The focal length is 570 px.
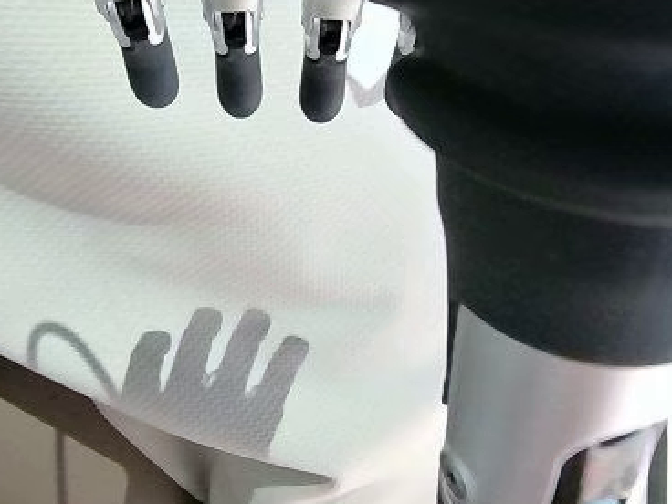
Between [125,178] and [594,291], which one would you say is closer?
[594,291]

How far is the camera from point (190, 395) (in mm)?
246

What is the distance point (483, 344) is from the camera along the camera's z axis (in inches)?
3.32

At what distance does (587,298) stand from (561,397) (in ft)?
0.055

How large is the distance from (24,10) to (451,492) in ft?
0.556

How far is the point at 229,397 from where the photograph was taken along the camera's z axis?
250 millimetres

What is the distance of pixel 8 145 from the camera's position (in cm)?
17.7

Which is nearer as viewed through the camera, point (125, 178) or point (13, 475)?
point (125, 178)

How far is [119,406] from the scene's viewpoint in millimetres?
244

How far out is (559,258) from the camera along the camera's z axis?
0.228 ft

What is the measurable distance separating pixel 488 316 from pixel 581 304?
0.012 m

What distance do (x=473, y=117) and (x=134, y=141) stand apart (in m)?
0.151

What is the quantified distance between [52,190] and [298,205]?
91 mm

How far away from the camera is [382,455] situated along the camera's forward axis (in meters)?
0.286

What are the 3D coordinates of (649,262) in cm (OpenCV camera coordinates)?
(3.4, 0.1, 6.7)

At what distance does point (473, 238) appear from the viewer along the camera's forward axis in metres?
0.076

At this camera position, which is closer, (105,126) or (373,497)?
(105,126)

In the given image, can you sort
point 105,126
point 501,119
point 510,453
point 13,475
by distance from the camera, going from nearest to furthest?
point 501,119, point 510,453, point 105,126, point 13,475

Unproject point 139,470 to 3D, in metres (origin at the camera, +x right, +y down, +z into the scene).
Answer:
(-0.112, 0.124, 0.318)

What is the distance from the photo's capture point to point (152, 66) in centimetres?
13.2

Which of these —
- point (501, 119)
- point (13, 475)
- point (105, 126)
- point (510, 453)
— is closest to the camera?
point (501, 119)

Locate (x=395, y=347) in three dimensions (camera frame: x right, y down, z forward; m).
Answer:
(0.026, 0.044, 0.267)

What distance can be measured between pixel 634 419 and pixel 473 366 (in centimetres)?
2.1
